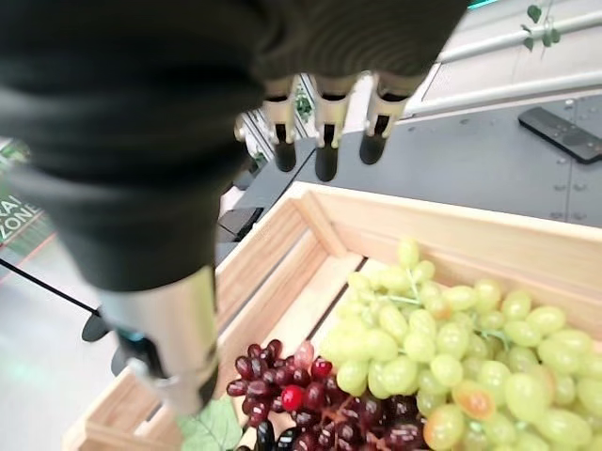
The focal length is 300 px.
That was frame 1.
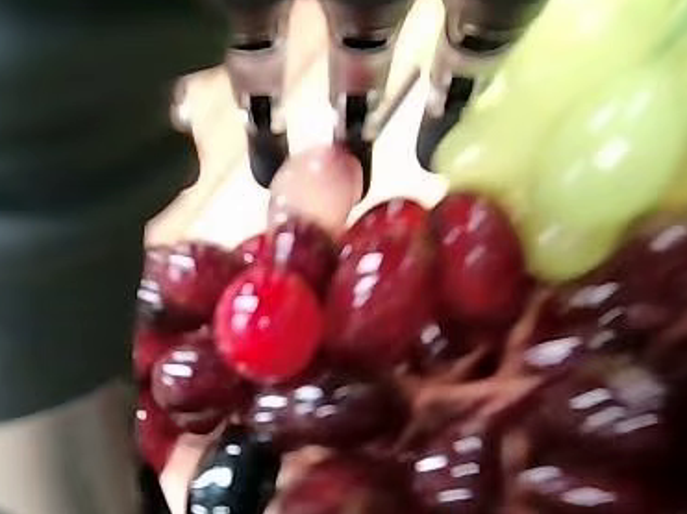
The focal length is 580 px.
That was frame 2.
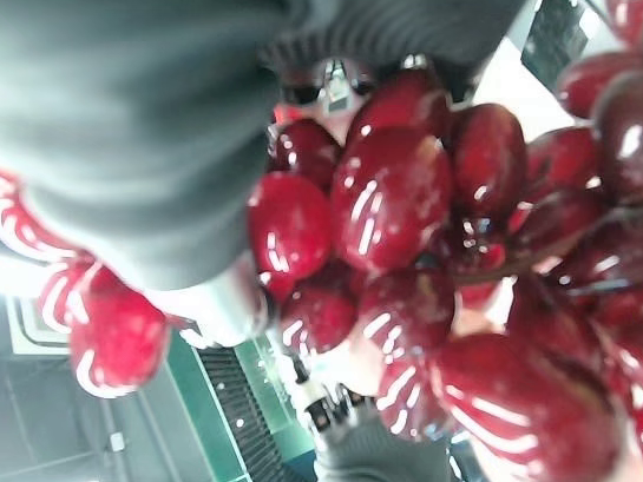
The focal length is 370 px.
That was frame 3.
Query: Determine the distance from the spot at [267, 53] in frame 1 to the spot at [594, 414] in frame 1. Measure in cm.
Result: 24.6 centimeters
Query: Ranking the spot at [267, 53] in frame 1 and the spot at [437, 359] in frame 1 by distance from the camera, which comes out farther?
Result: The spot at [437, 359] in frame 1
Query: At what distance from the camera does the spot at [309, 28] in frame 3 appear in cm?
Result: 6.5 centimeters
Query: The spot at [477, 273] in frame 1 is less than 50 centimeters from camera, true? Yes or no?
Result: Yes
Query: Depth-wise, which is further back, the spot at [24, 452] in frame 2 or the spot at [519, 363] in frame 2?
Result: The spot at [519, 363] in frame 2
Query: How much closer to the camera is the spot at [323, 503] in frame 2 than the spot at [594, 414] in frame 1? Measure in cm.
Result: 6.0 centimeters
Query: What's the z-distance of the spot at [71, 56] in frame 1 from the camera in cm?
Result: 4.5 centimeters
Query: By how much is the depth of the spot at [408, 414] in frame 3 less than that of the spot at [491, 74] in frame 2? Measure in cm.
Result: 3.9 centimeters
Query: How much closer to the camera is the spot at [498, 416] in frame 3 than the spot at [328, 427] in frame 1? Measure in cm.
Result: 18.2 centimeters
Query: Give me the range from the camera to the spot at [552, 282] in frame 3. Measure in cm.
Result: 8.6 centimeters
